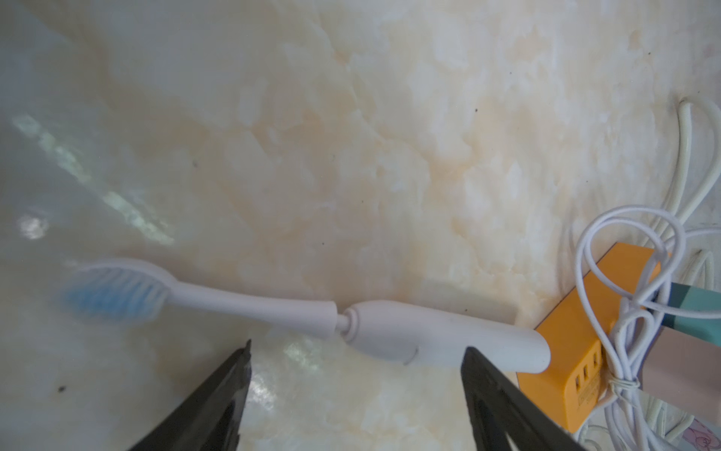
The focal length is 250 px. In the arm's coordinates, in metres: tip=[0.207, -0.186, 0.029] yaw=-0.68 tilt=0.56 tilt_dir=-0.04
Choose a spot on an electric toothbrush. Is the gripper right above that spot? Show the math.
Electric toothbrush: pixel (389, 332)
Where the gripper would land: (344, 344)
Offset right in the picture ~ 0.017 m
Offset up in the picture ~ 0.004 m
Picture right, in the arm's axes = (cos(yaw), sin(yaw)) = (cos(-0.68), sin(-0.68)) = (0.778, -0.629)
Picture up, in the arm's axes = (-sin(yaw), cos(yaw)) = (0.629, 0.778)
Move = offset right * picture right + offset up * picture up = 0.017 * (0.778, -0.629) + 0.004 * (0.629, 0.778) = (0.016, -0.008) m
Target = tip + move = (0.207, -0.186) + (0.016, -0.008) = (0.223, -0.194) m
Distance to move = sqrt(0.016**2 + (-0.008)**2) = 0.018 m
Lined up (within 0.02 m)? 0.018 < 0.02, so yes
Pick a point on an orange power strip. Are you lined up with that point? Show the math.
Orange power strip: pixel (562, 323)
Where the gripper would land: (344, 344)
Offset right in the picture ~ 0.172 m
Offset up in the picture ~ -0.033 m (as if seen from straight overhead; perspective puts the point's pixel above the landing spot)
Picture right, in the arm's axes = (cos(yaw), sin(yaw)) = (cos(-0.68), sin(-0.68)) = (0.778, -0.629)
Picture up, in the arm's axes = (-sin(yaw), cos(yaw)) = (0.629, 0.778)
Move = offset right * picture right + offset up * picture up = 0.172 * (0.778, -0.629) + (-0.033) * (0.629, 0.778) = (0.113, -0.134) m
Target = tip + move = (0.207, -0.186) + (0.113, -0.134) = (0.320, -0.320) m
Distance to move = sqrt(0.113**2 + (-0.134)**2) = 0.175 m
Lined up (within 0.02 m)? 0.175 >= 0.02, so no
